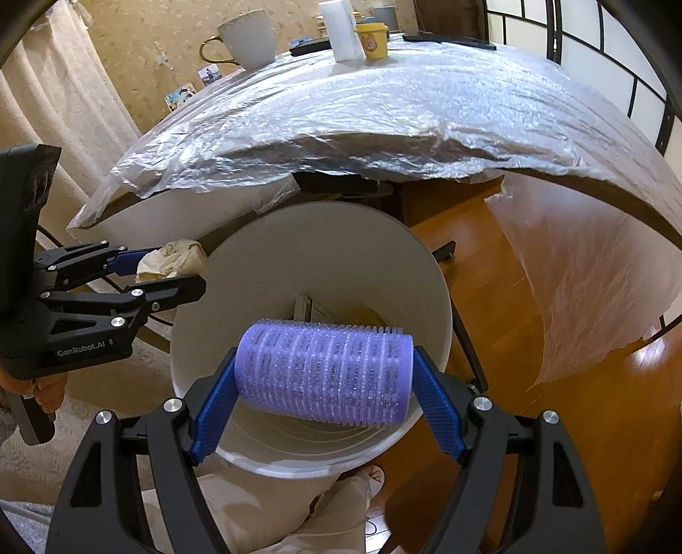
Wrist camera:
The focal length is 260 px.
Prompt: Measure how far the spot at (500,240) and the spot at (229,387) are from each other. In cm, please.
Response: 121.9

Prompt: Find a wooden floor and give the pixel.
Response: (532,341)

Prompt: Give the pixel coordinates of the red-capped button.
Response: not in this picture

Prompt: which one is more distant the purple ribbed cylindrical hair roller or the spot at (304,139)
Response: spot at (304,139)

